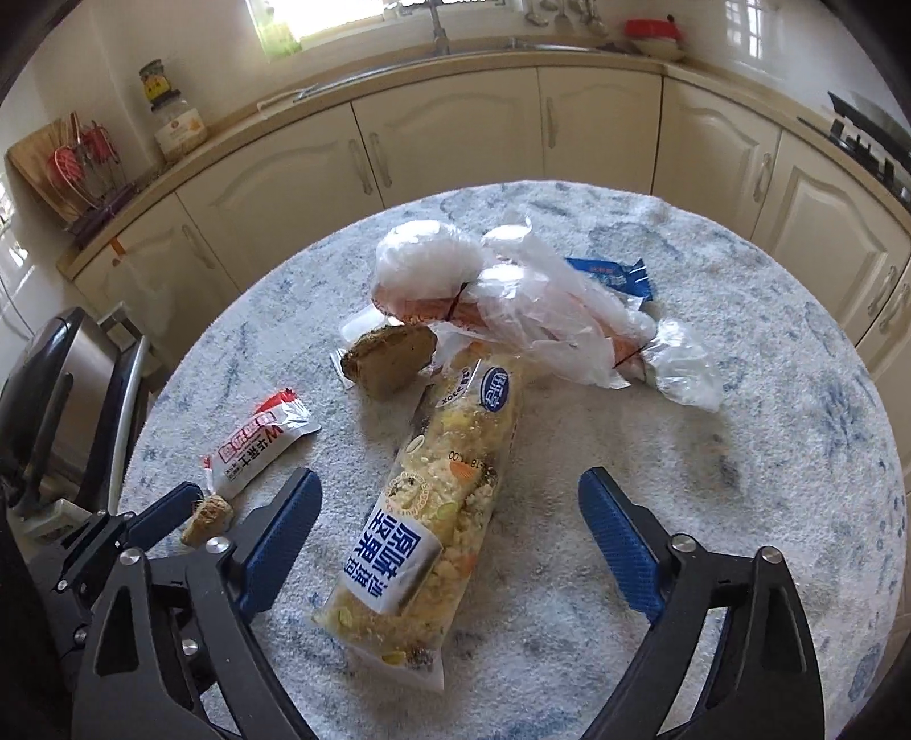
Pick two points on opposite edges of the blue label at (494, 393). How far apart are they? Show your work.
Physical size: about 1.7 cm
Opposite edges: (493, 411), (496, 367)
Size in pixels = sqrt((496 - 493)^2 + (411 - 367)^2) = 44 px
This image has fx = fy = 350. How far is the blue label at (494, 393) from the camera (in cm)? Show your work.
Distance from the camera = focal length * physical size / size in pixels = 350 * 1.7 / 44 = 13.5 cm
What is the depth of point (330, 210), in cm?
67.5
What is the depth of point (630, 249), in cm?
19.2
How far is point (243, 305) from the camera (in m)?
0.23
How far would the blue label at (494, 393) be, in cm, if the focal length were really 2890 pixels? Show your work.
Distance from the camera = focal length * physical size / size in pixels = 2890 * 1.7 / 44 = 111.7 cm
